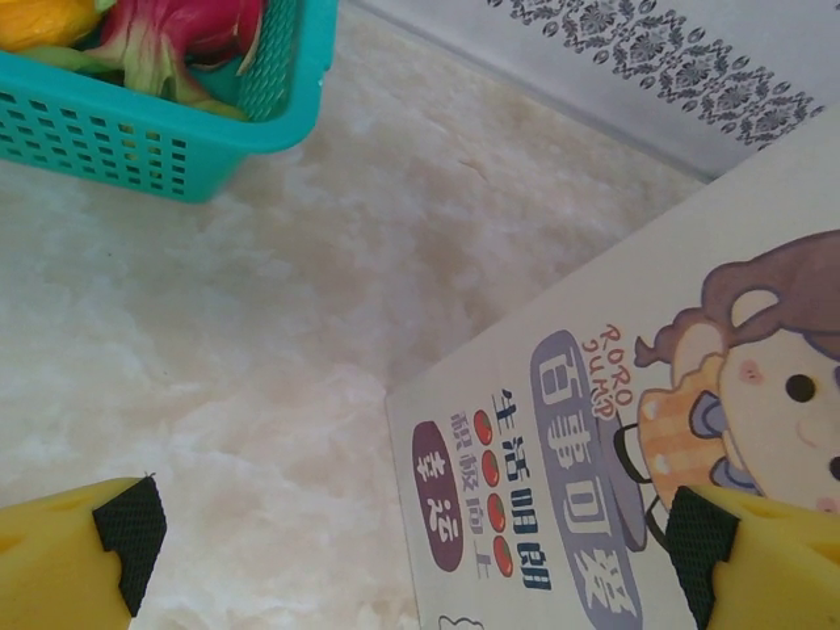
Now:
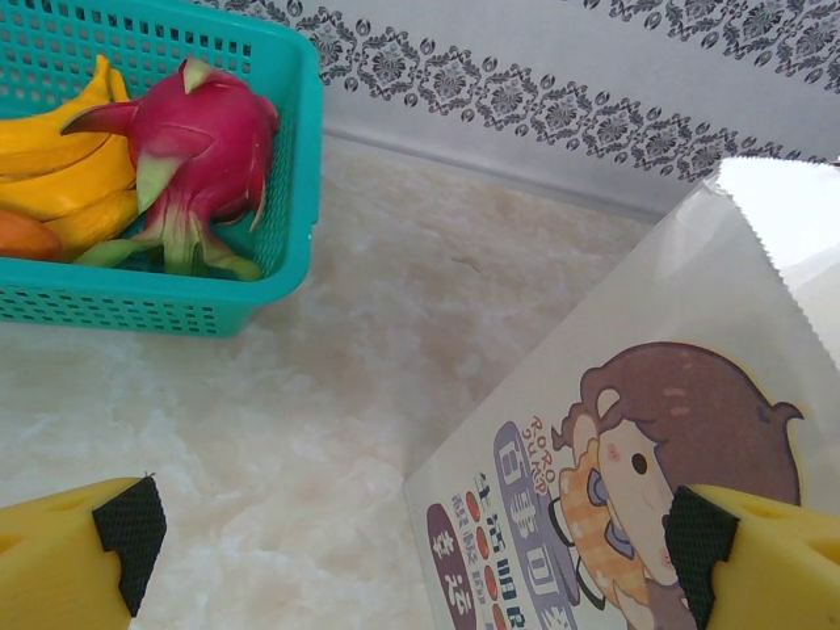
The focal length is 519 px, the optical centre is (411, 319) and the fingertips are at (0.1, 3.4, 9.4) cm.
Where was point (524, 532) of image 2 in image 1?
[566, 461]
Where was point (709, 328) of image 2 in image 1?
out of view
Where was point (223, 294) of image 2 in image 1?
[203, 130]
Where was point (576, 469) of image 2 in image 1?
[674, 391]
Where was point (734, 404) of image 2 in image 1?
out of view
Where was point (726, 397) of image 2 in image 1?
out of view
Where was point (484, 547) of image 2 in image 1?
[493, 474]
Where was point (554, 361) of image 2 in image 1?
[656, 257]
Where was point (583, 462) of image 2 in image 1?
[688, 383]
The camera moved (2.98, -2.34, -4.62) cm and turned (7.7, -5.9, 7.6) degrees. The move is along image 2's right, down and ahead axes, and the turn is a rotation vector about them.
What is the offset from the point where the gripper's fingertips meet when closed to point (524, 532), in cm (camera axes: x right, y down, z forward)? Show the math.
Same point in image 1: (566, 461)
Lens distortion: small
Corrected for the turn = (566, 461) rotated by (-7.7, 5.9, -7.6) degrees = (659, 519)
Shift in x = 659 − 524 = 135 px
Pixels from centre = 659 − 411 = 248 px
Depth = (focal length × move right − pixels from centre × move ahead) / shift = (519 × 2.98 − 248 × (-4.62)) / 135 = (1546.62 − (-1145.76)) / 135 = 2692.38 / 135 = 19.9 cm
Right of the camera = (x − centre x) × depth / focal length = (524 − 411) × 19.9 / 519 = 4.3 cm
Down from the camera = (y − centre y) × depth / focal length = (532 − 319) × 19.9 / 519 = 8.2 cm
Offset = (right, down, depth) − fingertips = (4.3, 8.2, 19.9) − (0.1, 3.4, 9.4) = (4.2, 4.8, 10.5) cm
Between the fingers? no
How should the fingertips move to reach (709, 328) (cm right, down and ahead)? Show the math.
Same point in image 1: out of view, so can't triangulate
Depth ≈ 12.2 cm
Right of the camera = (x − centre x) × depth / focal length = (709 − 411) × 12.2 / 519 = 7.0 cm
Down from the camera = (y − centre y) × depth / focal length = (328 − 319) × 12.2 / 519 = 0.2 cm
Offset = (right, down, depth) − fingertips = (7.0, 0.2, 12.2) − (0.1, 3.4, 9.4) = (6.9, -3.2, 2.8) cm
Between the fingers? no
